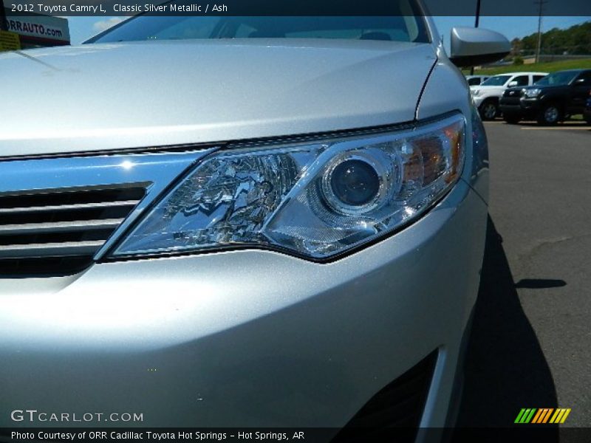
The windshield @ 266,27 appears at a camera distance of 228 centimetres.
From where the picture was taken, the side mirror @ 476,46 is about 239 centimetres away.
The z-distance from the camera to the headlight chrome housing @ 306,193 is 145 centimetres.
